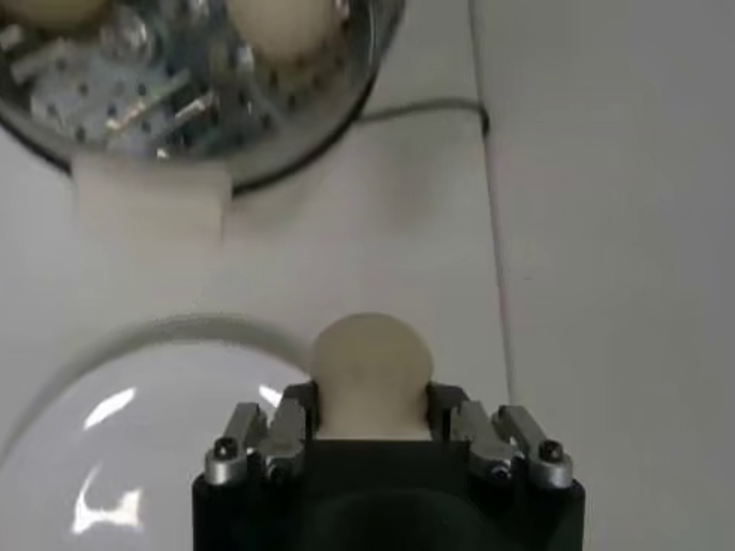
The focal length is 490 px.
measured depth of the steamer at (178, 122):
33.2cm
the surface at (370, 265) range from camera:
49.2cm
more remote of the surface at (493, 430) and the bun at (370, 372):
the bun at (370, 372)
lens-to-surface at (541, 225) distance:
54.2cm
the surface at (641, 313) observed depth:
55.7cm
